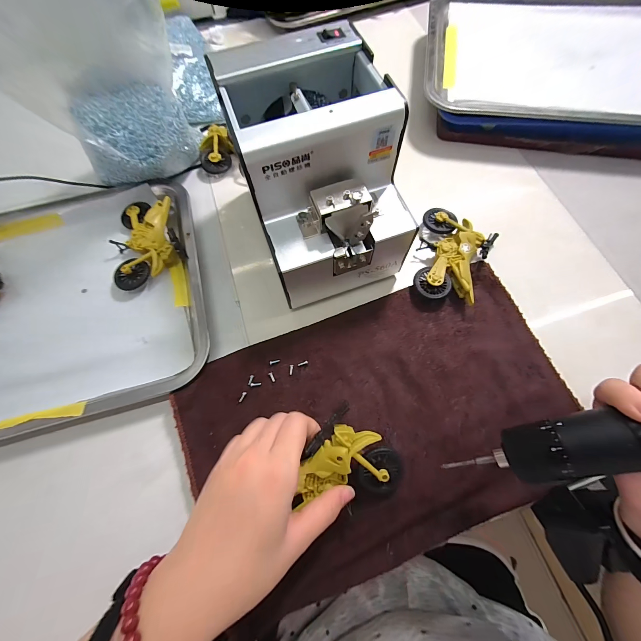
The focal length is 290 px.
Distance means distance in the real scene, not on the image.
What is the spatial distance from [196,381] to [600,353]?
17.52 inches

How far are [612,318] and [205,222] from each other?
478 millimetres

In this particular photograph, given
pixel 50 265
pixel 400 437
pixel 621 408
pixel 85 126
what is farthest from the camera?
pixel 50 265

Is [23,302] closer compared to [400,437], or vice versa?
[400,437]

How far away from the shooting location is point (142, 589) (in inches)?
6.58

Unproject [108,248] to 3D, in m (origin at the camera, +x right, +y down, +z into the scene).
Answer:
(-0.249, -0.084, 0.342)

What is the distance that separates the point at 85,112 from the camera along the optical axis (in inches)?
11.48

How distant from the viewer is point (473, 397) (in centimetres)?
26.7

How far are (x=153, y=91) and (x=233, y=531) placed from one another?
16.52 inches

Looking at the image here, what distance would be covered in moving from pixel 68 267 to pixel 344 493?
38.0 cm

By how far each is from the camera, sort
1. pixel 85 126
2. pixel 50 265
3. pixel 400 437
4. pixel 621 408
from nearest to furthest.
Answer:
pixel 621 408, pixel 400 437, pixel 85 126, pixel 50 265

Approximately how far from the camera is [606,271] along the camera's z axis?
0.32 meters

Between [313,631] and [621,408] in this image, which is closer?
[621,408]

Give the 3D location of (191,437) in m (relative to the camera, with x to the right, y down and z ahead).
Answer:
(-0.115, 0.104, 0.259)

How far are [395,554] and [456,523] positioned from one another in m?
0.06

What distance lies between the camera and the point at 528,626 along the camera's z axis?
1.012 ft

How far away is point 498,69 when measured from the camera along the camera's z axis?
0.41m

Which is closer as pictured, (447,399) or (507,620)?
(447,399)

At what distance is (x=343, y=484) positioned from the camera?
0.23m

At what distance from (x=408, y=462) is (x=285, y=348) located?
5.93 inches

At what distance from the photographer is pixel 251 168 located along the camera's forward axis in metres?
0.21

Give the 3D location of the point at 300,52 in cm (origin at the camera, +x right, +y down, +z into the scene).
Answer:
(-1.6, -21.8, 23.7)

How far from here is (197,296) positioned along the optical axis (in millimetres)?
301
